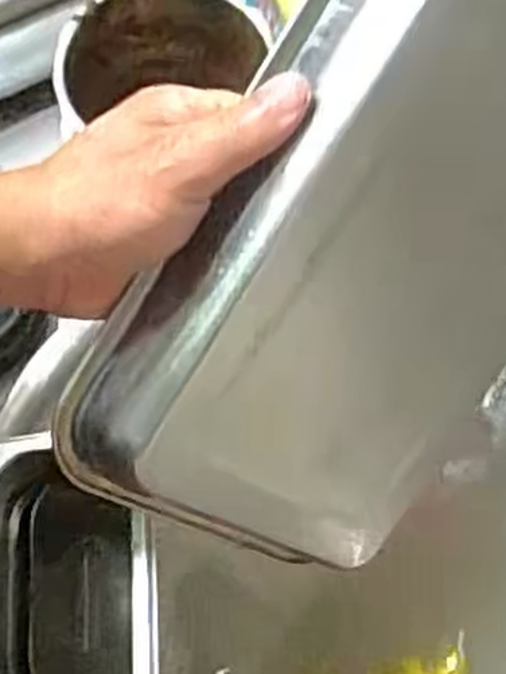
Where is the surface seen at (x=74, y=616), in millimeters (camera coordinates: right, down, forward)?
(-111, 173, 581)

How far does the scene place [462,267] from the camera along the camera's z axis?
46.5 centimetres

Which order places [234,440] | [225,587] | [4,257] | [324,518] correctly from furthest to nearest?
1. [225,587]
2. [324,518]
3. [234,440]
4. [4,257]

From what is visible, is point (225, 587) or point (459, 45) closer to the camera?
point (459, 45)

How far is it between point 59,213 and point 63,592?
29.4 centimetres

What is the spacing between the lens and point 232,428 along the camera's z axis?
0.417 metres

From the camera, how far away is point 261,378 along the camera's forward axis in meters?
0.420

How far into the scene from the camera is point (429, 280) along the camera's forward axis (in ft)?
1.501

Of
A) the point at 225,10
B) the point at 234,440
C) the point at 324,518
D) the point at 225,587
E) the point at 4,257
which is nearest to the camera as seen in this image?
the point at 4,257

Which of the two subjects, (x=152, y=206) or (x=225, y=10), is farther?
(x=225, y=10)

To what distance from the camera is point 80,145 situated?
0.392 m

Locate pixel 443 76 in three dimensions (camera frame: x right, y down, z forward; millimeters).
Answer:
(78, -107, 414)

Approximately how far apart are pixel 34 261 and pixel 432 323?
0.631ft

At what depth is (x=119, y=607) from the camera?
0.585m

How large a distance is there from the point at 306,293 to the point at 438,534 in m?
0.226

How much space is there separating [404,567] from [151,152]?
0.309 meters

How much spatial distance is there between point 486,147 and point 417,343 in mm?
93

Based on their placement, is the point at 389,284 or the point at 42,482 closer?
the point at 389,284

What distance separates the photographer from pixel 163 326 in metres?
0.410

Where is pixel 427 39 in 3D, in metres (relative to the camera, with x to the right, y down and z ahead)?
(0.069, -0.117, 0.399)

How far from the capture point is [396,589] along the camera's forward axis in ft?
1.853

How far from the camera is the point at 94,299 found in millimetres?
403

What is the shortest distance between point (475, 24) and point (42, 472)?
0.336 metres
